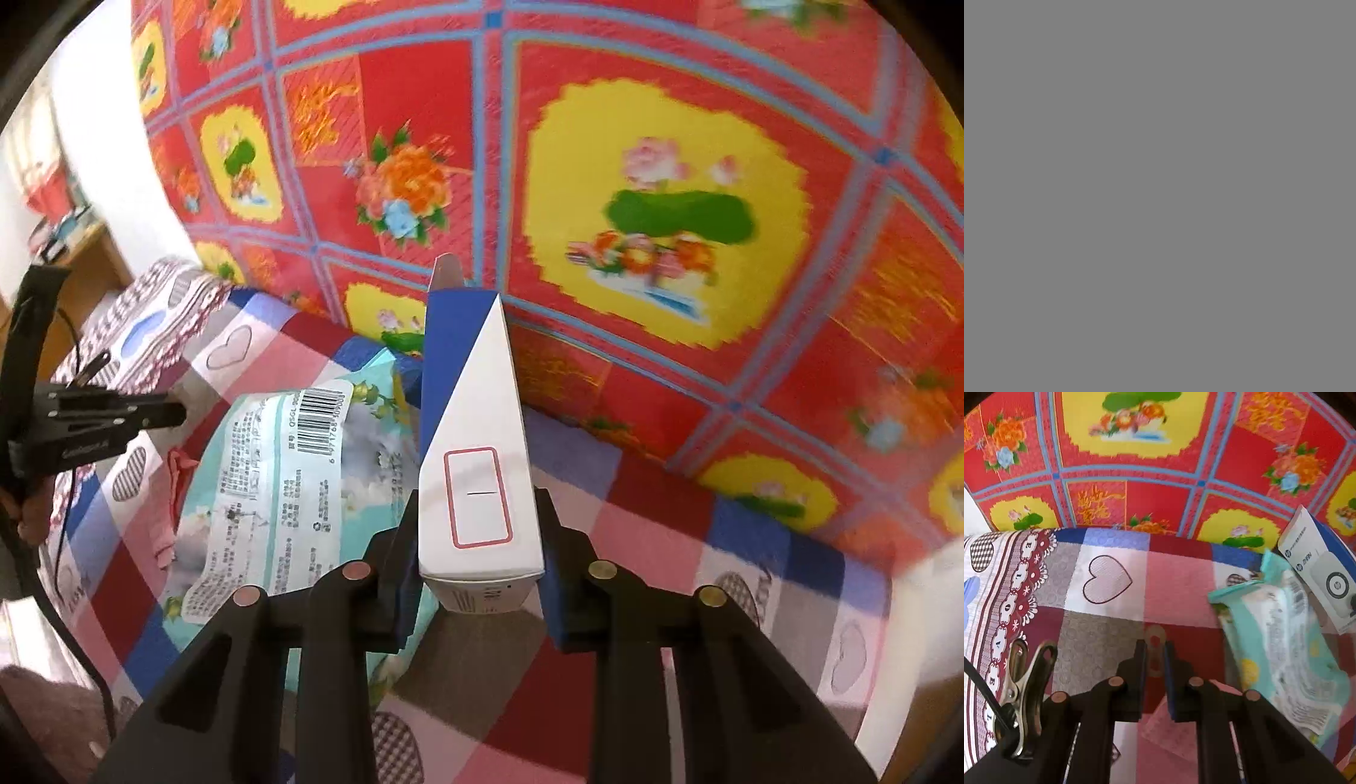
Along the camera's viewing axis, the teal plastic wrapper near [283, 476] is 0.184 m out.
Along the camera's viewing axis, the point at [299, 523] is 0.179 m out.
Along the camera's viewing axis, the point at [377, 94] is 0.125 m out.
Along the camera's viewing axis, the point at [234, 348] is 0.288 m out.
